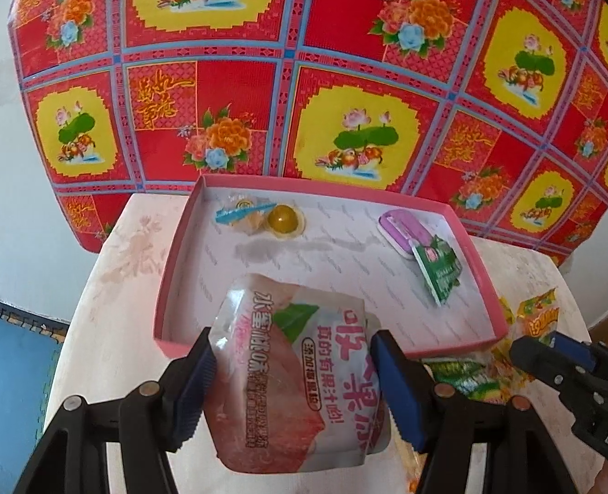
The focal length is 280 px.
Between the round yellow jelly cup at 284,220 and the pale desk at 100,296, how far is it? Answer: Approx. 6.9in
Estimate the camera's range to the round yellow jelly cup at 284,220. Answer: Approx. 10.0in
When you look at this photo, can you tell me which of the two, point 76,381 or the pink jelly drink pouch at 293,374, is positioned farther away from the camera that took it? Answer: Point 76,381
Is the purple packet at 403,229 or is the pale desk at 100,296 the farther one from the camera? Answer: The purple packet
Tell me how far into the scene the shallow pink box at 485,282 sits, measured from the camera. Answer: Approx. 9.1in
